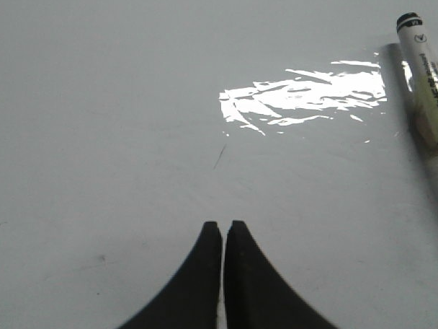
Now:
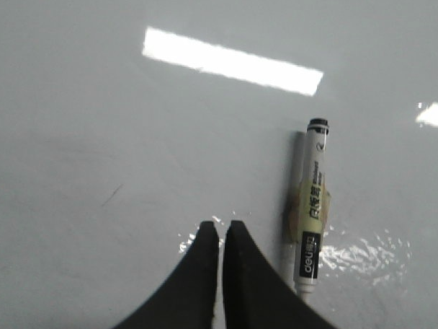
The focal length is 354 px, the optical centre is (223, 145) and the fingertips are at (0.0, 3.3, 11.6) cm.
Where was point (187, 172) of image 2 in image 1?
[285, 117]
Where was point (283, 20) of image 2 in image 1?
out of view
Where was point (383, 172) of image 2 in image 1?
out of view
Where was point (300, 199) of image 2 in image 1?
[421, 99]
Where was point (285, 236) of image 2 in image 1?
[422, 151]
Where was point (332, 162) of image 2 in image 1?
out of view
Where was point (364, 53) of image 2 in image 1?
out of view
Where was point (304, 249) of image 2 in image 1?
out of view
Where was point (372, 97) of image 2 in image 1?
out of view
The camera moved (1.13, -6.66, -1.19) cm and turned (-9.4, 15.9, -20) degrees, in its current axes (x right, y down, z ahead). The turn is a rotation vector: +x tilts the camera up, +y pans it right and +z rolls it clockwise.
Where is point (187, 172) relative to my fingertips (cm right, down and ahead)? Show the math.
In image 1: (285, 117)
Lens distortion: small
With the camera's turn undone = (285, 117) rotated by (9.4, -15.9, 20) degrees = (204, 65)
Shift in y = 65 - 172 = -107 px
Pixels from centre = 65 - 145 = -80 px
Depth = (focal length × move down - pixels from centre × move ahead) / shift = (354 × (-6.66) - (-80) × (-1.19)) / (-107) = (-2357.64 - 95.2) / (-107) = -2452.84 / (-107) = 22.9 cm
Right of the camera = (x - centre x) × depth / focal length = (187 - 223) × 22.9 / 354 = -2.3 cm
Down from the camera = (y - centre y) × depth / focal length = (172 - 145) × 22.9 / 354 = 1.7 cm
From the fingertips = (right, down, depth) - fingertips = (-2.3, 1.7, 22.9) - (0.0, 3.3, 11.6) = (-2.3, -1.6, 11.3) cm
Between the fingers? no
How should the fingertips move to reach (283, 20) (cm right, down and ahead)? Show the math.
In image 1: out of view, so can't triangulate
Depth ≈ 28.0 cm
Right of the camera = (x - centre x) × depth / focal length = (283 - 223) × 28.0 / 354 = 4.7 cm
Down from the camera = (y - centre y) × depth / focal length = (20 - 145) × 28.0 / 354 = -9.9 cm
From the fingertips = (right, down, depth) - fingertips = (4.7, -9.9, 28.0) - (0.0, 3.3, 11.6) = (4.7, -13.2, 16.4) cm
Between the fingers? no
